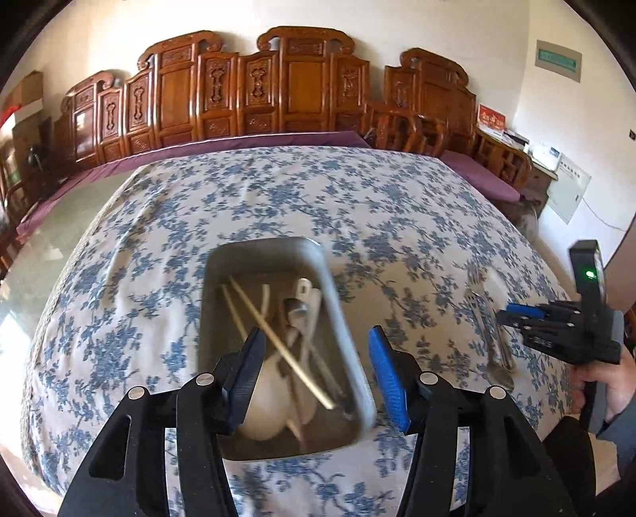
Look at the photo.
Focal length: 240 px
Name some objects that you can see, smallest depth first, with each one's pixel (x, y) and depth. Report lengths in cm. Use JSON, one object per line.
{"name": "wooden chopstick", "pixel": [326, 401], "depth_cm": 16.2}
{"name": "metal spoon", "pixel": [496, 374], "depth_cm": 21.3}
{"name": "metal spoon", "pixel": [296, 311], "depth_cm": 25.5}
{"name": "gray rectangular tray", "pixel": [275, 261], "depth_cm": 28.3}
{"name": "metal fork", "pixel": [475, 284], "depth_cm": 31.4}
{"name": "purple seat cushion", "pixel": [493, 188], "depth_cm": 90.0}
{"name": "carved wooden armchair", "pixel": [385, 127], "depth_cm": 92.7}
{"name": "carved wooden armchair", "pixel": [425, 83], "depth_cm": 105.5}
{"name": "purple seat cushion", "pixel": [349, 138], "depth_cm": 110.3}

